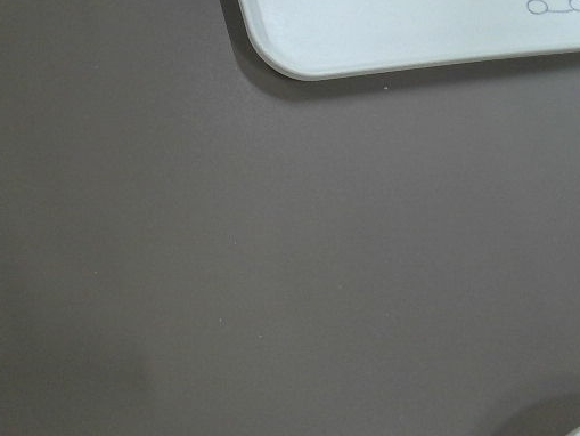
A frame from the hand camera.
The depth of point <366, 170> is thirty-one centimetres.
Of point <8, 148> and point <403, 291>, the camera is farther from point <403, 291>.
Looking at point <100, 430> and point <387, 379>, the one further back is point <387, 379>.
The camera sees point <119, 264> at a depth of twenty-five centimetres.
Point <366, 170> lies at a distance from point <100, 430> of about nineteen centimetres.
